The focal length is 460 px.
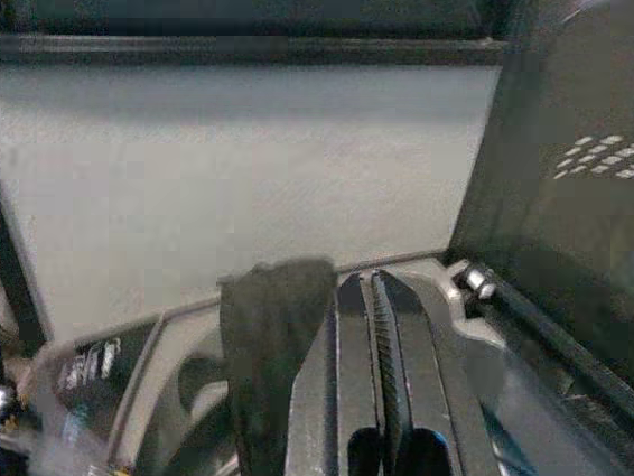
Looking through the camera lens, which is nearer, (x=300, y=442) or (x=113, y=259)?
(x=300, y=442)

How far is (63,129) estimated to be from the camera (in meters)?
0.462

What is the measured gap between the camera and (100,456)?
30.5 cm

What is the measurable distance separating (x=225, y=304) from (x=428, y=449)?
386 millimetres

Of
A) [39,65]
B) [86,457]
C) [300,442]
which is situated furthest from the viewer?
[39,65]

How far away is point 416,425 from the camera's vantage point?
6.6 cm

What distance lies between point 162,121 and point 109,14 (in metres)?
0.112

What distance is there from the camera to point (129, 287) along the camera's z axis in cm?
56.6

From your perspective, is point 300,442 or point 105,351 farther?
point 105,351

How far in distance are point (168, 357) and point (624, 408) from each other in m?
0.349

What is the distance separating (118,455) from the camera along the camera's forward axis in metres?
0.310

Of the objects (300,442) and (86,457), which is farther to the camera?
(86,457)

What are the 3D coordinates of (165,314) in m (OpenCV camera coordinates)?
(-0.157, 0.078, 0.473)

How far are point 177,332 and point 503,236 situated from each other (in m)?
0.320

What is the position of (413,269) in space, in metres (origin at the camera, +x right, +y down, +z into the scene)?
(0.112, 0.036, 0.522)

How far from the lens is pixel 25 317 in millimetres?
549

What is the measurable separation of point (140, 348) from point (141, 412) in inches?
2.97

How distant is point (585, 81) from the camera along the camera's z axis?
32.3 centimetres

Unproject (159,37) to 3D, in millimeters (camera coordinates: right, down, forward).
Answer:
(-157, -200, 449)

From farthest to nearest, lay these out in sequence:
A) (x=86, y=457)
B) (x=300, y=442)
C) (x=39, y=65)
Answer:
(x=39, y=65) > (x=86, y=457) > (x=300, y=442)

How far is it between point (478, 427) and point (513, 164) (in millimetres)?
376

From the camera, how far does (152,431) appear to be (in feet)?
1.113

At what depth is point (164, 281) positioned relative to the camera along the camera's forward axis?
1.888 ft
